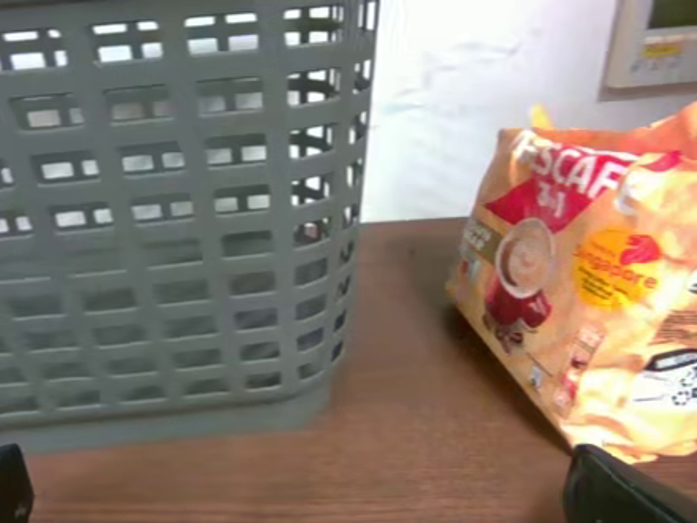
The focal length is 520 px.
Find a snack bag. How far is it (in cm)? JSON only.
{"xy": [632, 229], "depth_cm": 25.1}
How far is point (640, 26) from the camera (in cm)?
50.9
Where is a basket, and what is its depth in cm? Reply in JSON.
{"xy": [83, 159], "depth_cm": 21.7}
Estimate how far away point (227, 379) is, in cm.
29.5
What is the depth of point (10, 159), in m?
0.209
